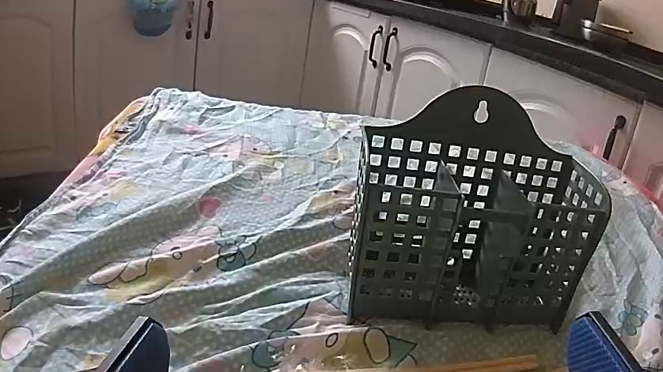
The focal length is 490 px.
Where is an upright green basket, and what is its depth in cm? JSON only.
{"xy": [472, 227], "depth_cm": 33.0}
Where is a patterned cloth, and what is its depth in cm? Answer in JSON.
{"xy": [172, 243], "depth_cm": 38.4}
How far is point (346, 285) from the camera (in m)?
0.378
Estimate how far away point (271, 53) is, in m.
1.632
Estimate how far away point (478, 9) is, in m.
1.363
